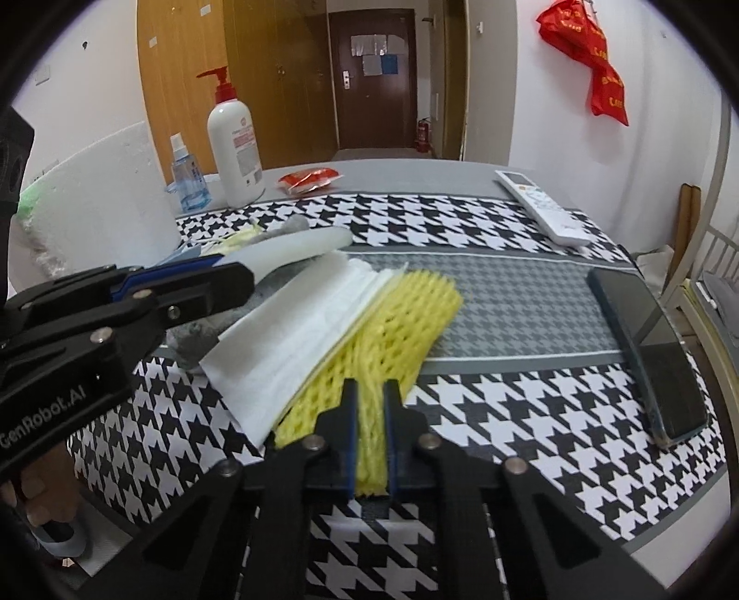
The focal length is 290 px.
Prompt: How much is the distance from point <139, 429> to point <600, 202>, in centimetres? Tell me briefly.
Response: The Euclidean distance from point <139, 429> to point <600, 202> measures 176.8 cm.

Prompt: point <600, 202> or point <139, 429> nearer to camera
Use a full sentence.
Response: Comparing how far point <600, 202> and point <139, 429> are from the camera, the nearer is point <139, 429>.

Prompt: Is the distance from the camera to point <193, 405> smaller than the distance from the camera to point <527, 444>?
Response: no

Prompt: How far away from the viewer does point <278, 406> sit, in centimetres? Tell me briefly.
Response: The photo places point <278, 406> at a depth of 12.6 cm.

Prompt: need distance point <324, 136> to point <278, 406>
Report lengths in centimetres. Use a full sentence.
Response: A string stretched from point <324, 136> to point <278, 406> would measure 322.0 cm.

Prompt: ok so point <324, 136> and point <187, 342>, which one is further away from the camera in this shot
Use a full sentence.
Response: Of point <324, 136> and point <187, 342>, the more remote from the camera is point <324, 136>.

